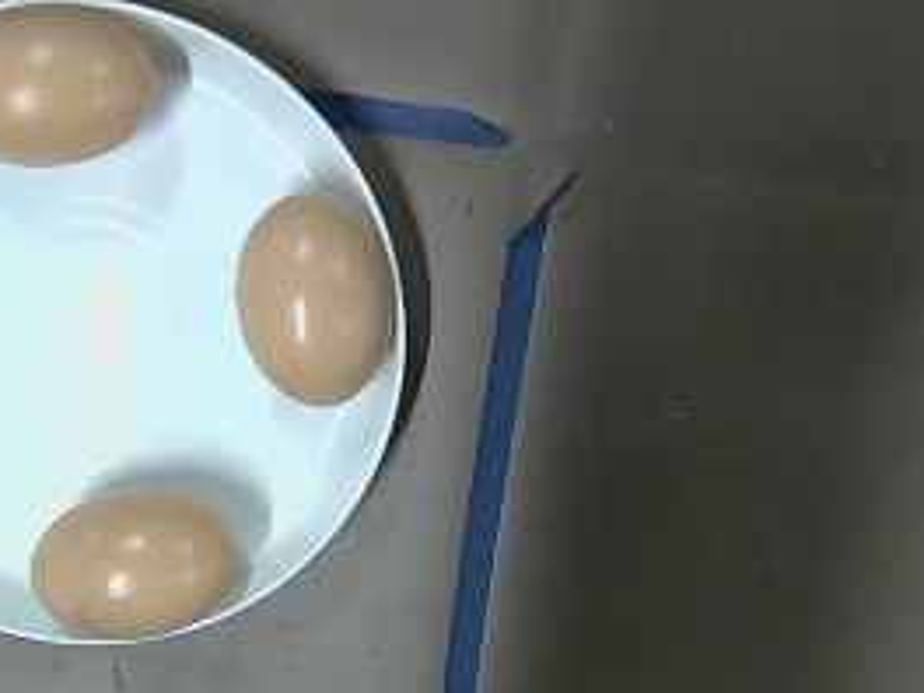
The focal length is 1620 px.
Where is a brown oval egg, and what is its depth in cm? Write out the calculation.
Pixel: (40, 85)
Endpoints: (43, 5), (43, 162)
Size in the image = 162 - 5 = 157 px
True size ~ 4.1 cm
Depth = focal length * true size / size in the image = 1620 * 4.1 / 157 = 42.3 cm
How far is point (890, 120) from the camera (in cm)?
44.9
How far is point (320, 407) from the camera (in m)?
0.46
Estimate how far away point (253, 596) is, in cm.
46.8
